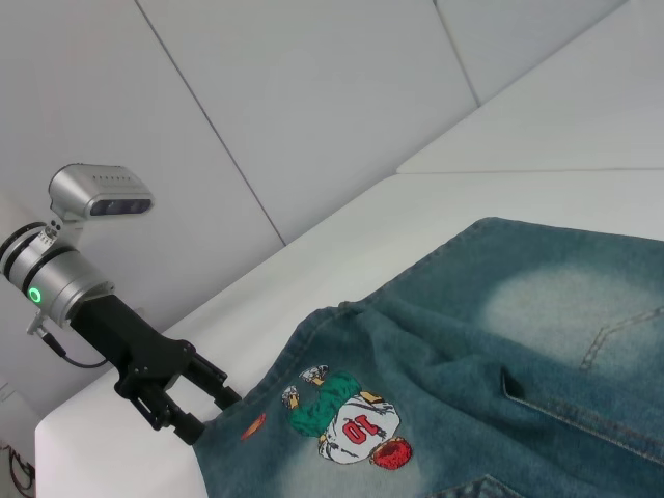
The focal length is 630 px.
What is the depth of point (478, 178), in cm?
74.3
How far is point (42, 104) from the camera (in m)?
0.745
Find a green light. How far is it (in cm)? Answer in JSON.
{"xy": [33, 293], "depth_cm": 54.1}
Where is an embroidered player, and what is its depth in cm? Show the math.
Location: (354, 422)
Endpoints: (319, 452), (376, 395)
Size in pixels = √((376 - 319)² + (452 - 395)²) = 81 px
True size ≈ 5.6 cm
Distance from the camera = focal length · true size / size in pixels = 630 · 5.6 / 81 = 43.6 cm
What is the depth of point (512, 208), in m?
0.631
